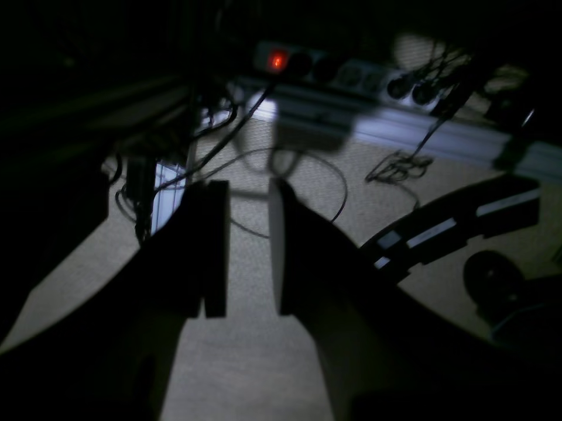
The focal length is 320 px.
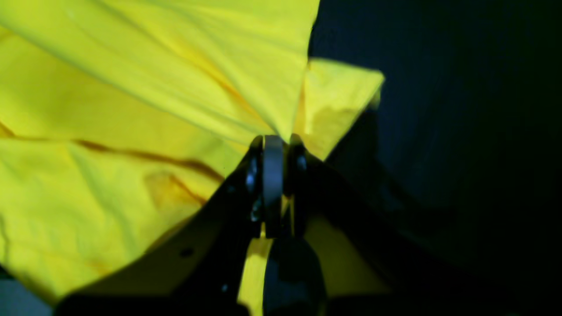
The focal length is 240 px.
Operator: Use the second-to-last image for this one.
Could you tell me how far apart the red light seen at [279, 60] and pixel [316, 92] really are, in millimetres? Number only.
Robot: 57
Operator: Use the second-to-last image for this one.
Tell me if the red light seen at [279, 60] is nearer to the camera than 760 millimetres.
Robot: yes
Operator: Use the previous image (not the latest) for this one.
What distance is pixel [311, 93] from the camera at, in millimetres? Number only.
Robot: 385
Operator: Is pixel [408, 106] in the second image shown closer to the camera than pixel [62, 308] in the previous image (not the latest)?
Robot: yes
